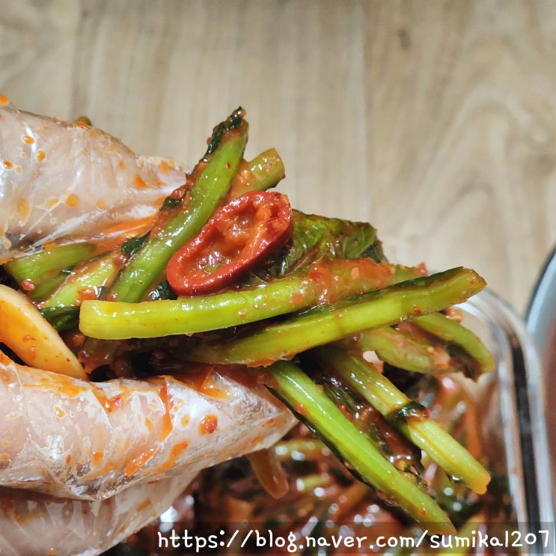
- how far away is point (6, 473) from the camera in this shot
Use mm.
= 145
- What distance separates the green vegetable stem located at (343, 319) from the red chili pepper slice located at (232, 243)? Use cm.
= 2.3
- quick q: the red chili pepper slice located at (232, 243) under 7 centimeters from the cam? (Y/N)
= N
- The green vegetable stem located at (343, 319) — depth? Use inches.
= 6.0
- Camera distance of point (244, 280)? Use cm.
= 15.3
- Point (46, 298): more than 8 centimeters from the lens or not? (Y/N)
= Y
